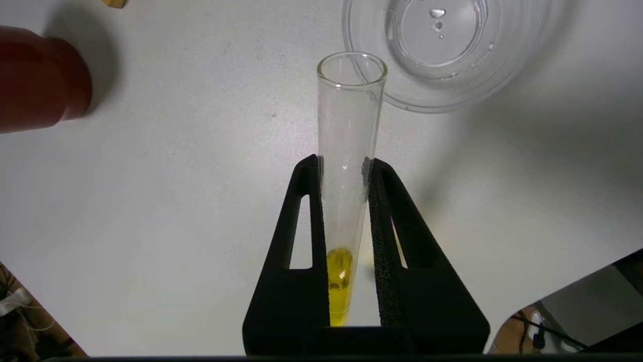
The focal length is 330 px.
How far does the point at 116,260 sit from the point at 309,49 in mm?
299

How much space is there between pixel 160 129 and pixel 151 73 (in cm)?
4.6

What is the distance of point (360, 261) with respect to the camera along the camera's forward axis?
0.809ft

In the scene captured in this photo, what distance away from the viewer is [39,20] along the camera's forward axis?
0.283 metres

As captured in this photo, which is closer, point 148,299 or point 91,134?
point 91,134

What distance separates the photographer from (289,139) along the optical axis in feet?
0.781

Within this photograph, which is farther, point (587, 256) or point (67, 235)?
point (67, 235)

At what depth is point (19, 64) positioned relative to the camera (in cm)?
22.8

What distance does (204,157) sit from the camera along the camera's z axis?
267mm

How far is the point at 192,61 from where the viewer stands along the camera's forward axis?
9.65 inches

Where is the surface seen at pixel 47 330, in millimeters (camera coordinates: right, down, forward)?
(-1609, 878, 1894)

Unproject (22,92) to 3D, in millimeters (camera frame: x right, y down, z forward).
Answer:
(-215, -64, 230)

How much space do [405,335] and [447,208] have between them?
0.166m

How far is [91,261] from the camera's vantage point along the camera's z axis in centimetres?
35.8

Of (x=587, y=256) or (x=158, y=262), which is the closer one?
(x=587, y=256)

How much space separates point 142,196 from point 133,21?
0.149 m

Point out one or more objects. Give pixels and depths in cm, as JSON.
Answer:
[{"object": "container", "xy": [508, 74], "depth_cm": 18.3}]

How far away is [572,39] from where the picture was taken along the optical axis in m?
0.170
